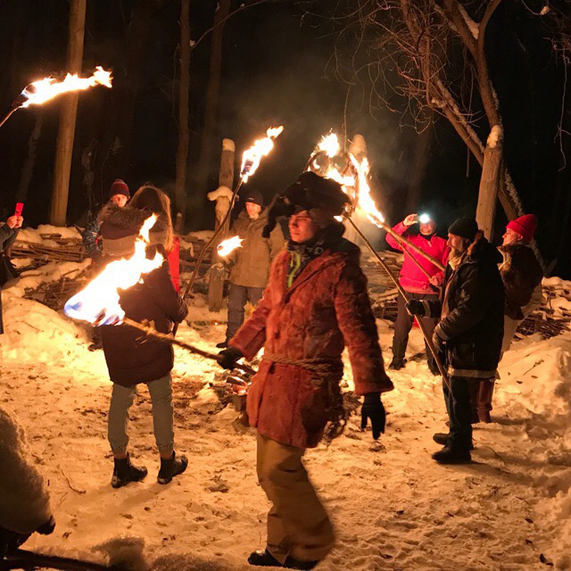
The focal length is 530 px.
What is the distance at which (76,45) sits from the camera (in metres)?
9.66

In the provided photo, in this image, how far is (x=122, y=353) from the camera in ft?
13.2

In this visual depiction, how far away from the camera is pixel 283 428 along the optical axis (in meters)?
3.15

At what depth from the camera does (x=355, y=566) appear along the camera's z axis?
133 inches

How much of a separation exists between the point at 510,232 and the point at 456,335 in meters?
1.66

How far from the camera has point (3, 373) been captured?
6598 mm

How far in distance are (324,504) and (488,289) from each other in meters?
2.39

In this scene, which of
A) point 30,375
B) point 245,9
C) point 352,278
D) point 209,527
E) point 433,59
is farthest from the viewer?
point 245,9

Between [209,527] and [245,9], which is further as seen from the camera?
[245,9]

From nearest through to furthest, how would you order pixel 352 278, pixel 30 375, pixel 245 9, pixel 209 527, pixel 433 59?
pixel 352 278, pixel 209 527, pixel 30 375, pixel 433 59, pixel 245 9

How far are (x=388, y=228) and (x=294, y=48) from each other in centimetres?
1553

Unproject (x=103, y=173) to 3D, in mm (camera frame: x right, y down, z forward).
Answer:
(-6117, -3766, 17812)

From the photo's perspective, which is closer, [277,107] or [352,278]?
[352,278]

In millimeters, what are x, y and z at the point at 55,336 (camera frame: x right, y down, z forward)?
(-3372, 751, 7785)

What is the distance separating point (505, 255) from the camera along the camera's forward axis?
591 centimetres

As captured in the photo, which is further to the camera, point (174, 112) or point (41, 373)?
point (174, 112)

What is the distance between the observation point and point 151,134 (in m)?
19.8

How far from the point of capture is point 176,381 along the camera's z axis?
7.00m

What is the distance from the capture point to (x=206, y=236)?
1185 centimetres

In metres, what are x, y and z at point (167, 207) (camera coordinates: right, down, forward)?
(-0.96, -0.64, 4.30)

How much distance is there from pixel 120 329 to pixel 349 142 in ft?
27.3

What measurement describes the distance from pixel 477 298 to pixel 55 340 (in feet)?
19.3

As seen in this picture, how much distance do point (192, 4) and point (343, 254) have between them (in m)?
18.6
